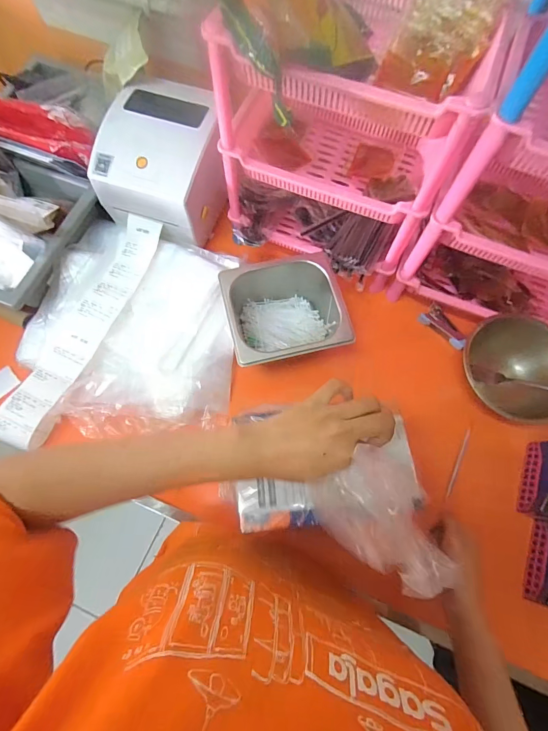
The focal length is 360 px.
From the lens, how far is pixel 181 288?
24.14 inches

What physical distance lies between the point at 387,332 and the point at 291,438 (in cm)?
47.1

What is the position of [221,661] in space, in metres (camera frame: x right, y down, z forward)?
(-0.029, 0.163, 0.198)

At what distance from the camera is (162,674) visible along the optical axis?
7.07 inches

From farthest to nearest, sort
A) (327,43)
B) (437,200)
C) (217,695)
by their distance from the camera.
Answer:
(437,200) > (327,43) > (217,695)

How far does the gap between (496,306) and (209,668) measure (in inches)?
25.77

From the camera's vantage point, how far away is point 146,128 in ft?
1.782

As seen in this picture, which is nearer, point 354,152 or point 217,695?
point 217,695

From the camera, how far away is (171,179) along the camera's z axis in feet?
1.876

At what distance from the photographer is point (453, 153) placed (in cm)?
39.3

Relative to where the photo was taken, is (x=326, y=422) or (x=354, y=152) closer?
(x=326, y=422)

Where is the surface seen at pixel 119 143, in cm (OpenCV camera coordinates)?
(-23.7, -34.0, 55.2)

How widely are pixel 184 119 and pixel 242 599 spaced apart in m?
0.759

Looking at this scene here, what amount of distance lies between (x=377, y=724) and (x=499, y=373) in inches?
21.36

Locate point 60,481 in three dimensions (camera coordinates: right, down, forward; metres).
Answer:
(-0.175, 0.095, 0.295)

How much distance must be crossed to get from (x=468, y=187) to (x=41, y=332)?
65.4 centimetres

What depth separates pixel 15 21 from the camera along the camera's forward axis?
0.860 metres

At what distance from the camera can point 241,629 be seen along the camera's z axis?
0.724 ft

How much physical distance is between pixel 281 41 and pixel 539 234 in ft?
1.438

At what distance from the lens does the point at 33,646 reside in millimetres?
199

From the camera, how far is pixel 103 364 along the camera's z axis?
22.65 inches

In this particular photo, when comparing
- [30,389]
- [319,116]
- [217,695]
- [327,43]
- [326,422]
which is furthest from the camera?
[319,116]

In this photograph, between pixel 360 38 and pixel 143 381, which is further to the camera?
pixel 143 381
